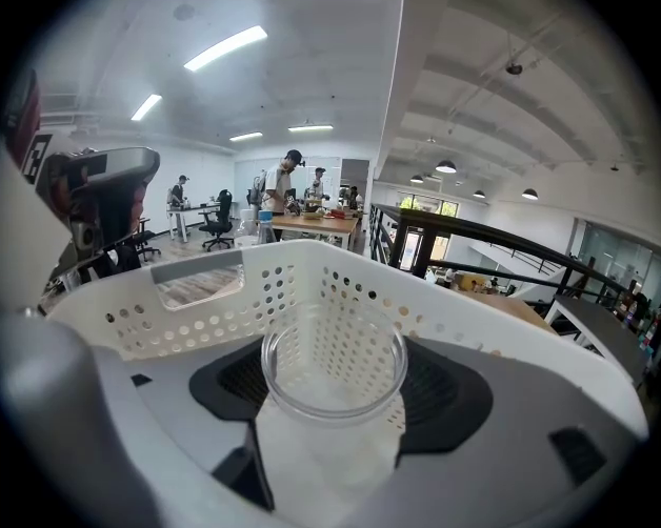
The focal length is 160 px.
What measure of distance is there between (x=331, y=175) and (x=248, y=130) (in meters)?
3.540

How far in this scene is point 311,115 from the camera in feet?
11.978

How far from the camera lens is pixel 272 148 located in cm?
473.1

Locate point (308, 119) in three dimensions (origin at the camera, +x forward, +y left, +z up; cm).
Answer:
(387.1, 68.8, 441.4)

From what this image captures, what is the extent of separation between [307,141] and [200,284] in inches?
199.37

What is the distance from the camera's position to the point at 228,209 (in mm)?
2772

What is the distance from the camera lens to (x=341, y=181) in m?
4.792

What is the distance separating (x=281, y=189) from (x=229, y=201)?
1.535 meters

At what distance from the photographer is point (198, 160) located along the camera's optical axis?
402.8 centimetres

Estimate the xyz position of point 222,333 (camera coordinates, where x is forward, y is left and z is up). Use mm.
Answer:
(141, 111, -72)

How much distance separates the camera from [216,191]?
500.4cm

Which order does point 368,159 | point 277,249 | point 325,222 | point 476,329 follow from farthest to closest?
point 368,159
point 325,222
point 277,249
point 476,329

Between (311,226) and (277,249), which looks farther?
(311,226)

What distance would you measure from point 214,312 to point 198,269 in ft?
0.146

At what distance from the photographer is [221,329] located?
0.140 meters

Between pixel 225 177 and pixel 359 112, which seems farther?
pixel 225 177

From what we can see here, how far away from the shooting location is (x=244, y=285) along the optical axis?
15.1 centimetres

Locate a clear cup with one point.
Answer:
(332, 362)
